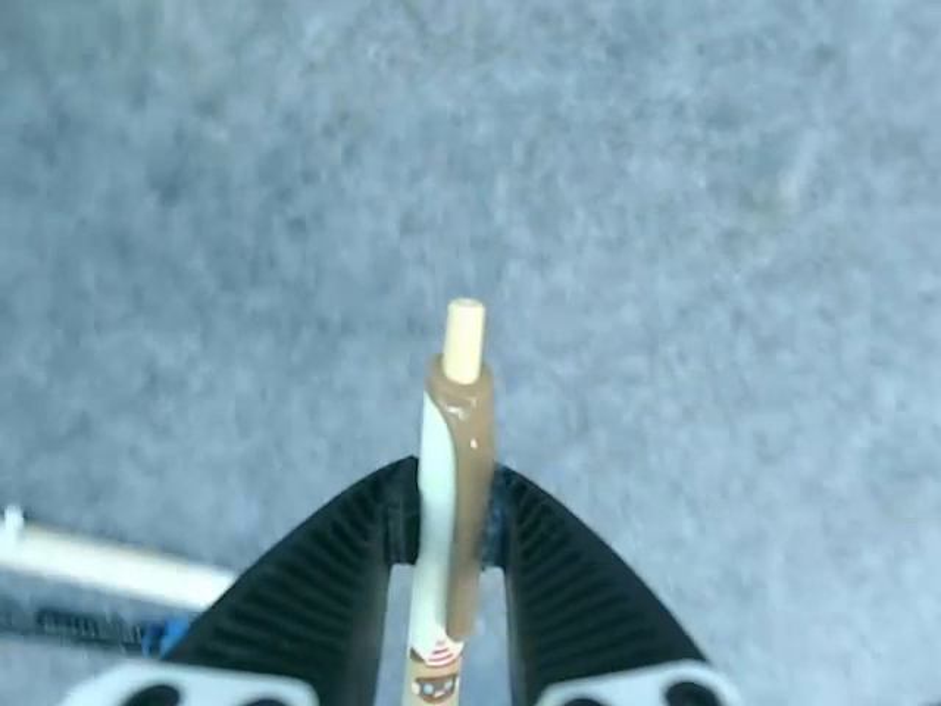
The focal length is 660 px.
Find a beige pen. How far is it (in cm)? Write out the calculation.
Location: (456, 456)
Edges: (420, 501), (486, 505)
Size in the image = √((486 - 420)² + (505 - 501)²) = 66 px
True size ≈ 1.2 cm
Distance = focal length · true size / size in the image = 660 · 1.2 / 66 = 12.0 cm
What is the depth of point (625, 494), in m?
0.198
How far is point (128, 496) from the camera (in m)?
0.198
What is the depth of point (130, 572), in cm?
20.8
